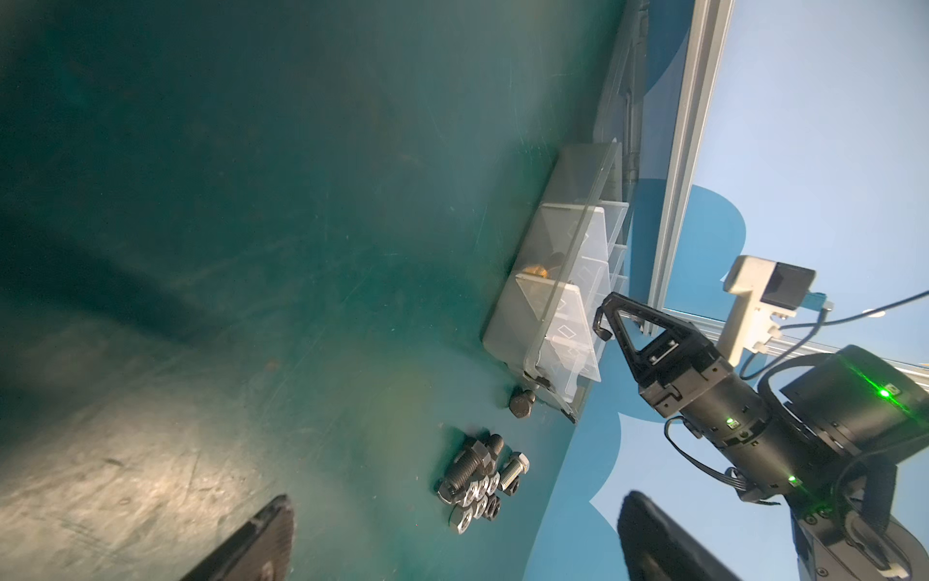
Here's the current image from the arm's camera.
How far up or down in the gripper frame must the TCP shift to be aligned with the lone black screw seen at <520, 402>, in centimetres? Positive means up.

-16.1

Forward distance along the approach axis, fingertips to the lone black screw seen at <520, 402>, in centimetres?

20.8

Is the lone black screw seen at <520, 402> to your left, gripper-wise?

No

